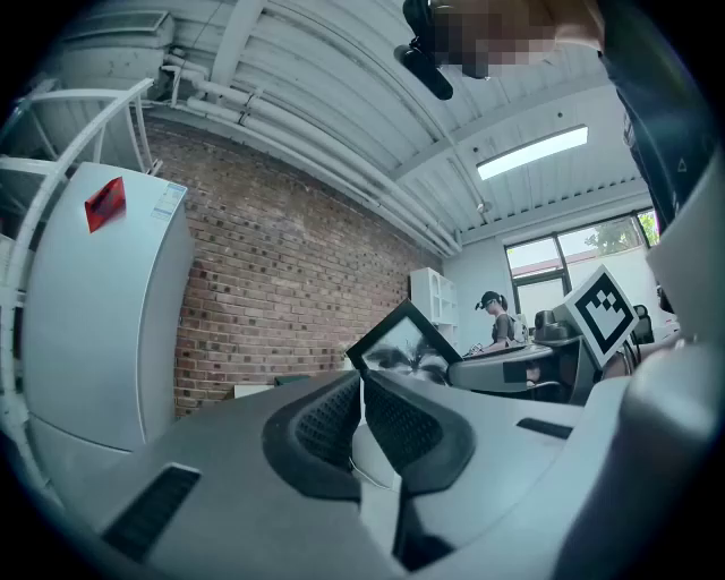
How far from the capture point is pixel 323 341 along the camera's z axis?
4.353 feet

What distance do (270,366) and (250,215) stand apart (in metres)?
1.08

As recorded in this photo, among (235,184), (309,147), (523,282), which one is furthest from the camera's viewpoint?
(523,282)

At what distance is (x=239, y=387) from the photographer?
81.3cm

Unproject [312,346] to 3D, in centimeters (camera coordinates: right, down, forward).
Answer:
(-39.7, 44.5, 125.3)

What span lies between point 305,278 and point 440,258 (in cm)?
297.0

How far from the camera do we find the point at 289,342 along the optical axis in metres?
1.14

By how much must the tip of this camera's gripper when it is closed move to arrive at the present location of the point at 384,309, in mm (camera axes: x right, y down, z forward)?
(225, 187, 1787)

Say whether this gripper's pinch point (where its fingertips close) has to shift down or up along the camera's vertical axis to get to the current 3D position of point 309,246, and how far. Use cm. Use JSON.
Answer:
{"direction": "up", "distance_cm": 40.9}

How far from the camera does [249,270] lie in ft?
3.38

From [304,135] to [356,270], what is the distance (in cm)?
135.7

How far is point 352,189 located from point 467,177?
1.58 metres

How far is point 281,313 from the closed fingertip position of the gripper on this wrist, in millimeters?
1195

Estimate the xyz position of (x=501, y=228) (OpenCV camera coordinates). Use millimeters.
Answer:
(2564, -1124, 2603)

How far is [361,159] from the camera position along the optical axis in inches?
52.22

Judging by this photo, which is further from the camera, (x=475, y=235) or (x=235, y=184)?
(x=475, y=235)

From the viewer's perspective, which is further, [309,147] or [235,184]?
[309,147]

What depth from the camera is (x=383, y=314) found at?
1.87 metres

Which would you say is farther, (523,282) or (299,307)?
(523,282)

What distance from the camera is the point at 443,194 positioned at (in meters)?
2.21

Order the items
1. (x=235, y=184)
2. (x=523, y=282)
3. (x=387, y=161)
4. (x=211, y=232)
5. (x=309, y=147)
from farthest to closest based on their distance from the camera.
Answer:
(x=523, y=282)
(x=387, y=161)
(x=309, y=147)
(x=235, y=184)
(x=211, y=232)

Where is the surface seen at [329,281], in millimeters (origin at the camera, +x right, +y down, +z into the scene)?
(-300, -60, 1462)

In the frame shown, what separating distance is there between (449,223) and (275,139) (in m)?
2.90

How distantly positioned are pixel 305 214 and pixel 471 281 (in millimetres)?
2958

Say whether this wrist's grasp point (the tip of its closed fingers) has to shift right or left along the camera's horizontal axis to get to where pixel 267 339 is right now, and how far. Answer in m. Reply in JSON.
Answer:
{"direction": "left", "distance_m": 0.651}

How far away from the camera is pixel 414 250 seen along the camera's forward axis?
2.63m

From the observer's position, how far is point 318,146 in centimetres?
127.1
